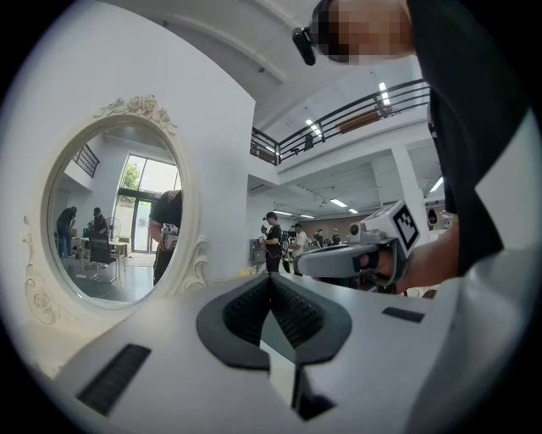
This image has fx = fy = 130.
- What's the camera's distance to point (235, 114)?
- 54 cm
- How much more distant from the viewpoint is point (266, 152) than point (244, 241)?
- 259 cm
- Find the distance between point (258, 203) and the camera.
- 421 cm
- Tell me how far into the scene point (343, 199) sits, measured from the camera.
- 397 cm
- Which lies at a shorter distance from the camera: point (367, 131) or point (296, 106)?
- Point (367, 131)
